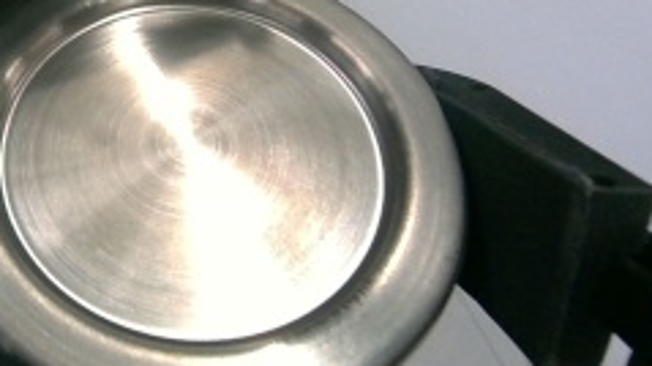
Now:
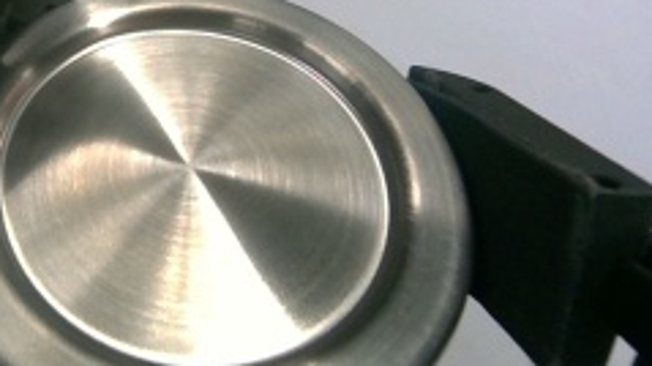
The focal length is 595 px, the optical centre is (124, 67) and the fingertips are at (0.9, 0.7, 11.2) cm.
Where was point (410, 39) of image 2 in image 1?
[601, 60]
